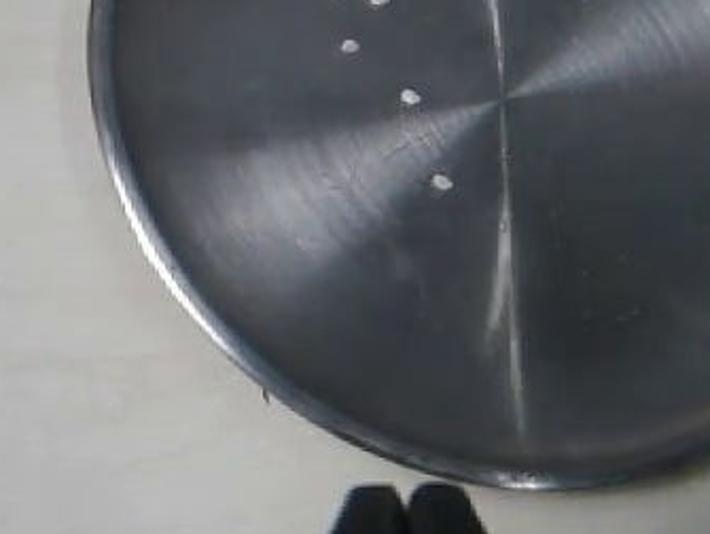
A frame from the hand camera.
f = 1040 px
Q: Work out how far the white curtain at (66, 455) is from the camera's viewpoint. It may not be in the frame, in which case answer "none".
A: none
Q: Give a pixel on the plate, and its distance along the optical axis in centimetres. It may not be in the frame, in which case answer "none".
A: (628, 251), 25.7 centimeters
